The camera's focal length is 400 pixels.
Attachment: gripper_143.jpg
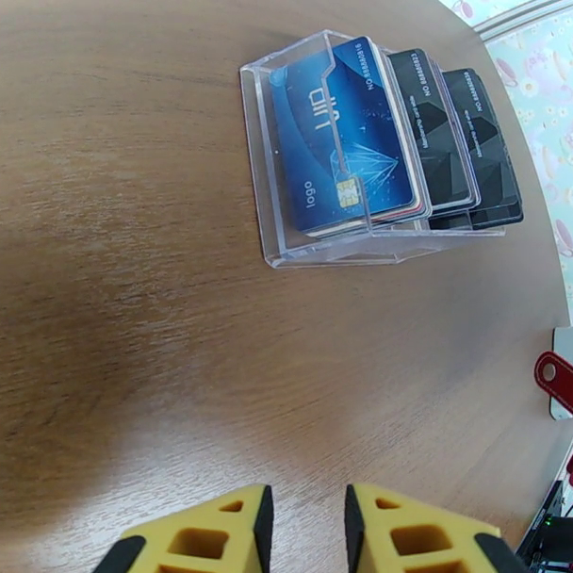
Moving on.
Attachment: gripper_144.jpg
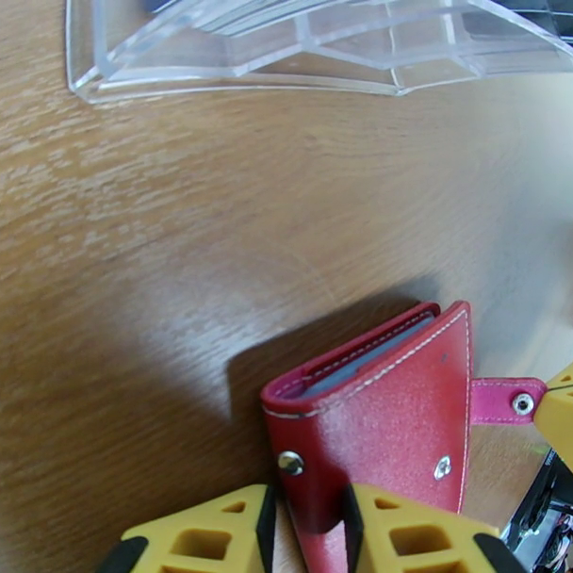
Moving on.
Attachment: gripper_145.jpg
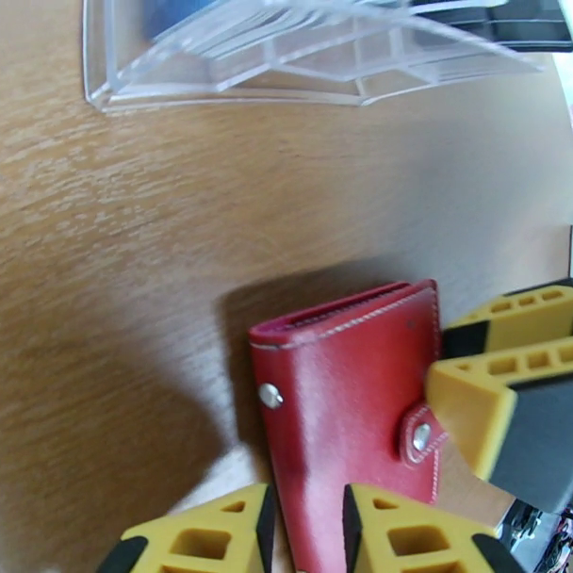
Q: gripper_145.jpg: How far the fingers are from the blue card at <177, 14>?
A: 11.5 cm
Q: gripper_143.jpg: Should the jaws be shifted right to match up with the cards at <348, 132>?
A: Yep
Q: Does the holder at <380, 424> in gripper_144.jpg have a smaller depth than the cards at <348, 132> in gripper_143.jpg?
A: Yep
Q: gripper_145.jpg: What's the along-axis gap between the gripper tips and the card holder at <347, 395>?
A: 2.4 cm
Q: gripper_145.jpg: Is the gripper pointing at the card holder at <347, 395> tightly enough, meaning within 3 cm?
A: Yep
